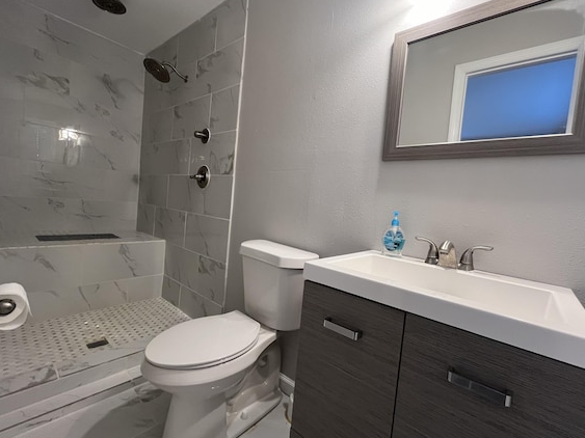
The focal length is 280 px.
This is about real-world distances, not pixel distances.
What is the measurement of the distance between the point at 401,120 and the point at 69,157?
103 inches

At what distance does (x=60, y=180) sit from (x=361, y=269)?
257 centimetres

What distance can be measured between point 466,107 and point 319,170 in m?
0.62

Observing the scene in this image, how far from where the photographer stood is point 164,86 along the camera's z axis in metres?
2.40

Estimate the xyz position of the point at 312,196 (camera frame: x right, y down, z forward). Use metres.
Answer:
(0.10, -0.11, 1.36)

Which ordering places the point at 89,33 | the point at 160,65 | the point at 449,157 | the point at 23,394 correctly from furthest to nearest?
1. the point at 89,33
2. the point at 160,65
3. the point at 23,394
4. the point at 449,157

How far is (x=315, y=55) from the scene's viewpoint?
4.46ft

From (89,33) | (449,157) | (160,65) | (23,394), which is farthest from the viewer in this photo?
(89,33)

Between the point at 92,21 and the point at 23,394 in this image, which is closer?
the point at 23,394

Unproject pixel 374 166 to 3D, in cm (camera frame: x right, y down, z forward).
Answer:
(34, -22, 115)

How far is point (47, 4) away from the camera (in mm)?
2035

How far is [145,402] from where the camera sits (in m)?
1.39

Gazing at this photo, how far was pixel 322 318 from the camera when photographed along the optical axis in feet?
2.64

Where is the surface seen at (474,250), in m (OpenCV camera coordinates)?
(0.60, 0.11, 0.92)

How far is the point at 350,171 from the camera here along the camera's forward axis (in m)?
1.22

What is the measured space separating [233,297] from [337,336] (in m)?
1.10

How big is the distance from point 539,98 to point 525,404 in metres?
0.84

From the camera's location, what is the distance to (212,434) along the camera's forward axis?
3.66 ft

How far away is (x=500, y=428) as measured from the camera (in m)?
0.52

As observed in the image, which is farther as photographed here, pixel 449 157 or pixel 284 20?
pixel 284 20

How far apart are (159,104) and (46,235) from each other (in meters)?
1.39

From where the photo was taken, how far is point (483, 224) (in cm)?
91

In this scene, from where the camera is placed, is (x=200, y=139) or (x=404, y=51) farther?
(x=200, y=139)
